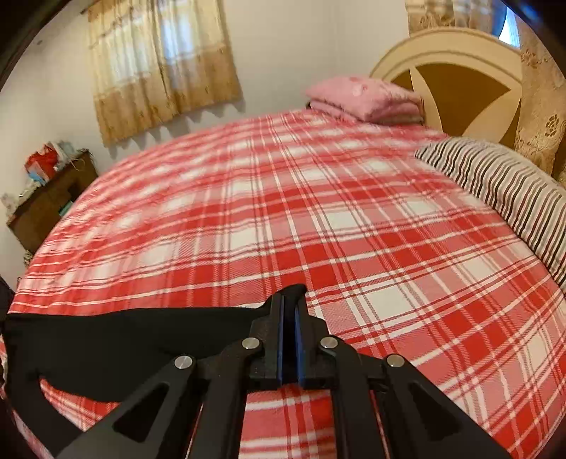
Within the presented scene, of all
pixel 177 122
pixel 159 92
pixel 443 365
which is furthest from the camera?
pixel 177 122

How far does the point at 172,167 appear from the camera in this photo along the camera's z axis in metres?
0.667

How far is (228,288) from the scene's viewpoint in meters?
0.275

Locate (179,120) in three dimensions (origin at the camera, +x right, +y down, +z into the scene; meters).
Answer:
(-0.986, -1.160, 1.632)

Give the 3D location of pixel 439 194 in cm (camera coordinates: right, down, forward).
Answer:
(32.0, -10.2, 36.1)

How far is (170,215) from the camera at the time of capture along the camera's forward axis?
0.426 metres

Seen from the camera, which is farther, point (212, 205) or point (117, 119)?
point (117, 119)

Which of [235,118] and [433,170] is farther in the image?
[235,118]

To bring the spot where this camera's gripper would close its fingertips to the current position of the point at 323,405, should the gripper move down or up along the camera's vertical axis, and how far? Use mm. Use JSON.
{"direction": "down", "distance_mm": 104}

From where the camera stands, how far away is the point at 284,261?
0.297 m

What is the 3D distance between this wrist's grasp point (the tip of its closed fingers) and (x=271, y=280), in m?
0.149

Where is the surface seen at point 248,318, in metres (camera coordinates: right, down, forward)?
(-0.034, 0.071, 0.195)

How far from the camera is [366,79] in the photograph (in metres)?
0.764

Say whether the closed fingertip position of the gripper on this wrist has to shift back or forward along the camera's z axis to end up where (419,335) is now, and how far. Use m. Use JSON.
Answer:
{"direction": "forward", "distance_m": 0.052}

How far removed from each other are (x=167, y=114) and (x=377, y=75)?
67.20 inches

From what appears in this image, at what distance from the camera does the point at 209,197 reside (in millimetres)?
453

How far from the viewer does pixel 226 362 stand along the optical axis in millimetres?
68

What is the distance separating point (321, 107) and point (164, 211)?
0.946 meters

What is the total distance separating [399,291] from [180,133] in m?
2.179

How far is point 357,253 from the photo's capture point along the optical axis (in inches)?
11.37

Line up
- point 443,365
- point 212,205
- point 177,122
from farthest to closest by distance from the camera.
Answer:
point 177,122 > point 212,205 > point 443,365

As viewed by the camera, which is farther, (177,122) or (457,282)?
(177,122)

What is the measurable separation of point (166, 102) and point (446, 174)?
205.1 centimetres

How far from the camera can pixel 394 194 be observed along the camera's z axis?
378mm

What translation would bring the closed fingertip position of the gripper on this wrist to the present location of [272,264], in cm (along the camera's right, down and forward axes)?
(-1.8, -0.8, 16.7)

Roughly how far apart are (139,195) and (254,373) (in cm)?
67.6

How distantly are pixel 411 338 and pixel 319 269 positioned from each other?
0.477ft
